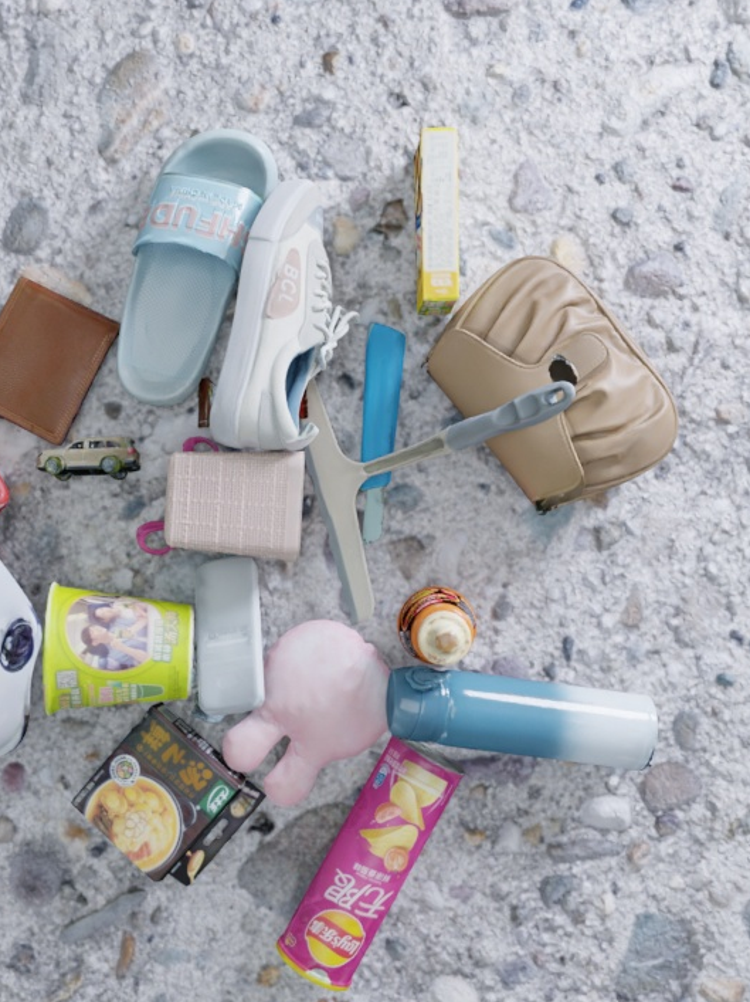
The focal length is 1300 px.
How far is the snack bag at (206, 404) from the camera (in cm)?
112.0
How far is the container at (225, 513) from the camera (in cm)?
108.8
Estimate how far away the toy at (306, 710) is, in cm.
110.9
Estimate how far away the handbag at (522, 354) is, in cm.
106.6
